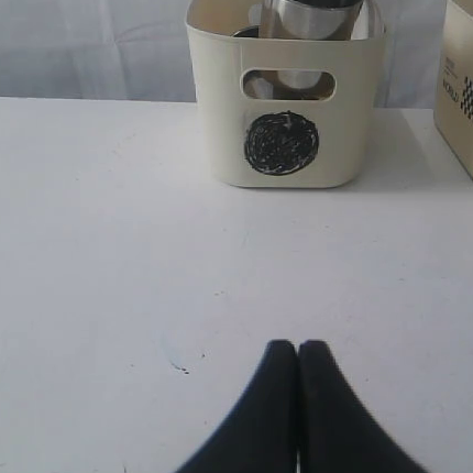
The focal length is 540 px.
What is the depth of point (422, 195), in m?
0.52
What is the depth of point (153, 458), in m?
0.28
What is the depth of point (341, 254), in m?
0.44
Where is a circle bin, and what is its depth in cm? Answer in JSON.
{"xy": [265, 143], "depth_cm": 48.0}
